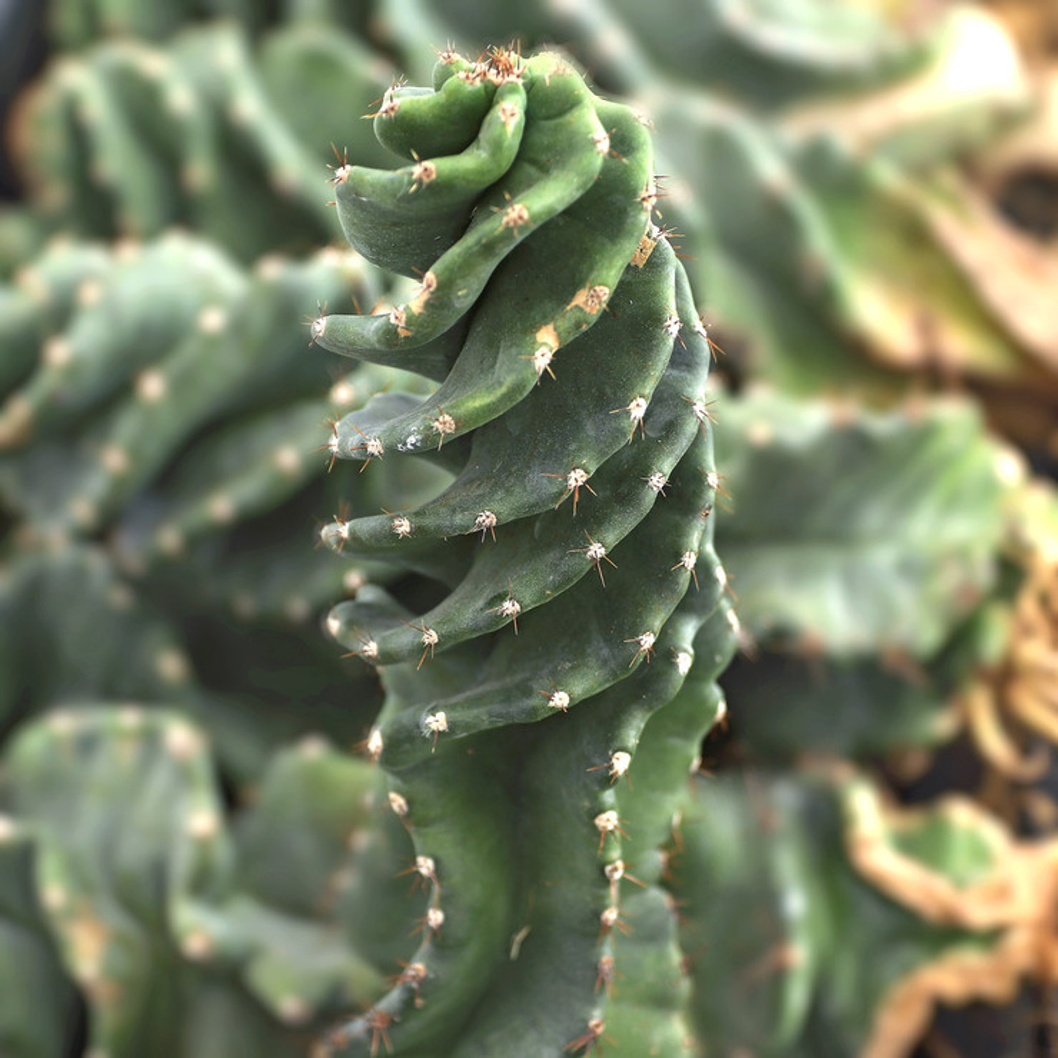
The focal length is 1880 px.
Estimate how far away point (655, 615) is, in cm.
43.0
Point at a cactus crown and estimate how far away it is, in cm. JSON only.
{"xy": [534, 549], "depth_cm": 43.8}
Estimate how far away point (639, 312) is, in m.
0.418
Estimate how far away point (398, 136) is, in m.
0.411
